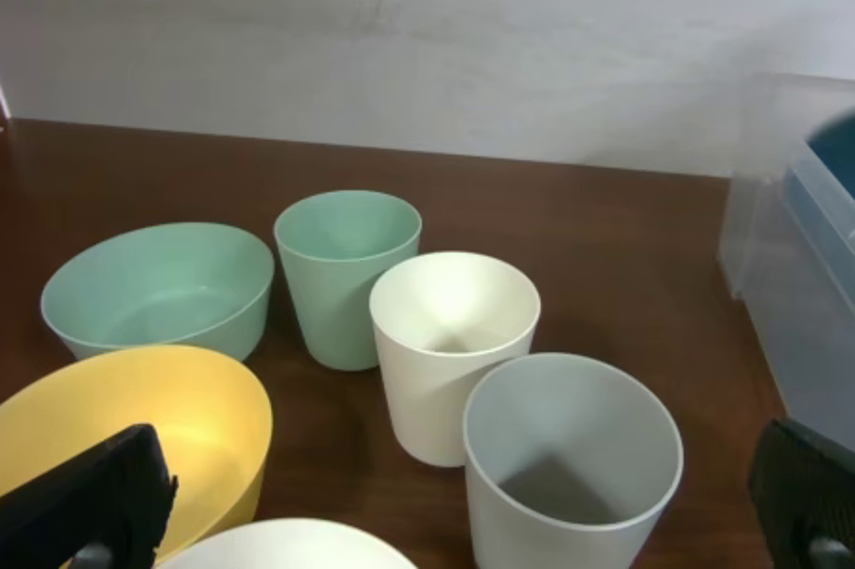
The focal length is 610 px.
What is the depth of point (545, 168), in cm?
61.1
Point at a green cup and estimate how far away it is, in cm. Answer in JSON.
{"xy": [345, 234], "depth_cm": 37.2}
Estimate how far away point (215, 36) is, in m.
0.597
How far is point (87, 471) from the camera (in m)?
0.076
